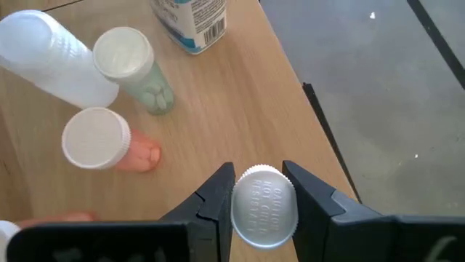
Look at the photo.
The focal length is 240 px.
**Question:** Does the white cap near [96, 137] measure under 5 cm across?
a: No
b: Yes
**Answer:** b

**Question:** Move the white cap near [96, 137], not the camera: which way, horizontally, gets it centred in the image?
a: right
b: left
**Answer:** a

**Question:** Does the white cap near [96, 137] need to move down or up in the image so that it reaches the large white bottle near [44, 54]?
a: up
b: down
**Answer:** a

